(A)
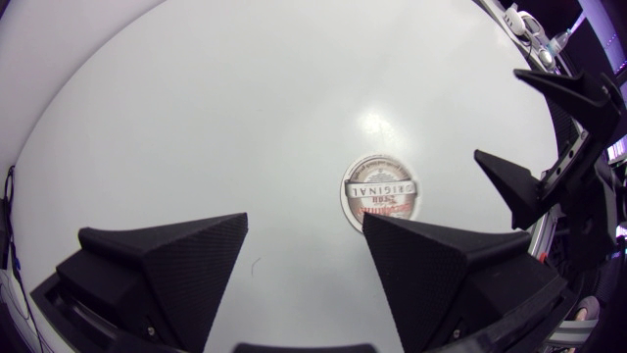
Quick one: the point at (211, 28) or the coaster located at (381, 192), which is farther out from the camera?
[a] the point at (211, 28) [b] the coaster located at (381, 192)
a
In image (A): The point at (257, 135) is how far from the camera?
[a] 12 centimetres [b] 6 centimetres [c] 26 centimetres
c
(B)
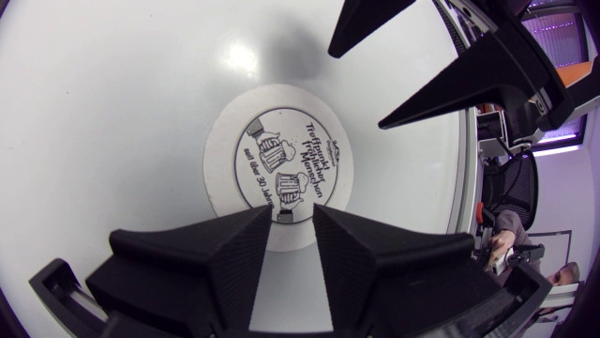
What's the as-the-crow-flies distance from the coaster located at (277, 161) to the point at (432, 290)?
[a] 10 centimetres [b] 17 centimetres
a
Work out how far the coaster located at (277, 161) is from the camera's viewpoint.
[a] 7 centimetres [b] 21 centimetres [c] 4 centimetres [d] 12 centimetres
d
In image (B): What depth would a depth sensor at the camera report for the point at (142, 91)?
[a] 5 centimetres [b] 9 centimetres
b
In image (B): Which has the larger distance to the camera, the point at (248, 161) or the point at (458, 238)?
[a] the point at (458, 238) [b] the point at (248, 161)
b
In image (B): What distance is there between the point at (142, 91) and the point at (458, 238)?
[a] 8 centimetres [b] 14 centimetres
b
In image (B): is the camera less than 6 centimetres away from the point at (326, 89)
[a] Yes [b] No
b
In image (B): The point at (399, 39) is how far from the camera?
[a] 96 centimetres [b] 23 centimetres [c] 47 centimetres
b
